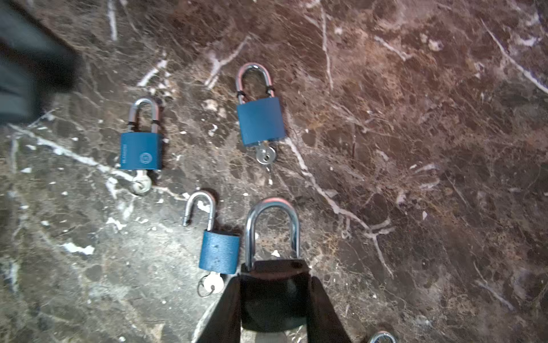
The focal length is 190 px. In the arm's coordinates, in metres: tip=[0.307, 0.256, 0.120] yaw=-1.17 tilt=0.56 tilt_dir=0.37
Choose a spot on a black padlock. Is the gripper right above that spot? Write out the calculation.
Black padlock: at (273, 293)
Where the gripper would land: (269, 287)
Offset right in the picture: about 0.001 m
Offset up in the picture: about 0.001 m
Picture right, in the arm's axes = (cos(yaw), sin(yaw)) = (cos(-1.17), sin(-1.17)) = (0.390, -0.921)
Picture up, in the arm's axes = (-sin(yaw), cos(yaw)) = (0.921, 0.390)
Move = offset right * picture right + offset up * picture up = 0.001 * (0.390, -0.921) + 0.001 * (0.921, 0.390) = (0.001, -0.001) m
Goal = tip + move = (0.307, 0.256) + (0.001, -0.001) = (0.308, 0.255) m
Length of the move = sqrt(0.001^2 + (-0.001)^2) = 0.001 m
Lined up (within 0.02 m)? 0.001 < 0.02, so yes
